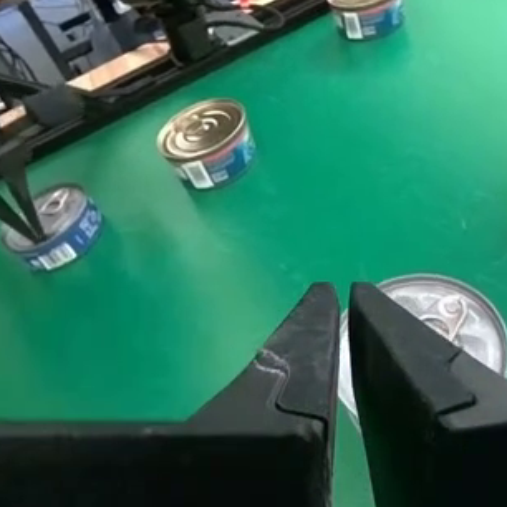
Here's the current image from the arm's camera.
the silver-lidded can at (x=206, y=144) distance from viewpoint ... 47.8 cm
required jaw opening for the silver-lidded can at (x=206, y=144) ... 7.6 cm
